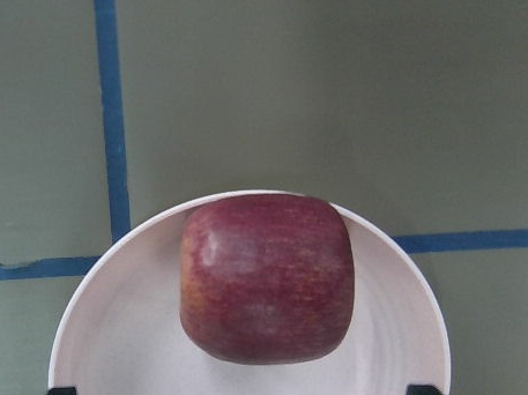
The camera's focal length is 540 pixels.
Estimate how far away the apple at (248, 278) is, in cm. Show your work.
Real span ≈ 6.8 cm
Endpoints: (180, 278), (354, 278)
Span in the image = 354 − 180 = 174 px
Depth = focal length × real span / span in the image = 540 × 6.8 / 174 = 21.1 cm
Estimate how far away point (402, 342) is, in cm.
27.5
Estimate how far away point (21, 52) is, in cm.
25.4
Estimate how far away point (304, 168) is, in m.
0.271
